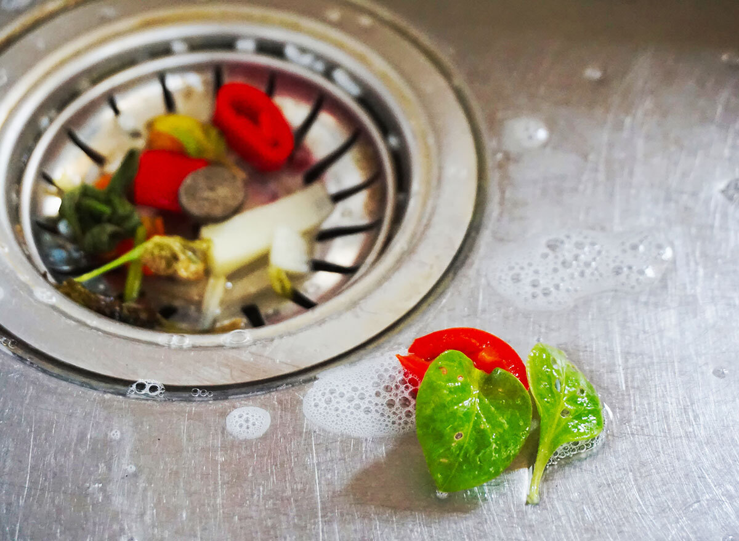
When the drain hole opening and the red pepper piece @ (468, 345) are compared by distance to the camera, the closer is the red pepper piece.
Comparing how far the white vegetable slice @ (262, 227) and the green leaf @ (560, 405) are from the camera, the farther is the white vegetable slice.
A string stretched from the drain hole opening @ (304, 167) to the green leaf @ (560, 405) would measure 0.087 m.
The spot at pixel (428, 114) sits 0.205 m from the camera.
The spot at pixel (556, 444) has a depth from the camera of 0.167 m.
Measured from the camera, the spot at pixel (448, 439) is 0.161 m away.
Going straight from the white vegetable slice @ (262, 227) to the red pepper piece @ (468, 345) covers 0.057 m.
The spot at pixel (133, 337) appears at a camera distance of 0.181 m.
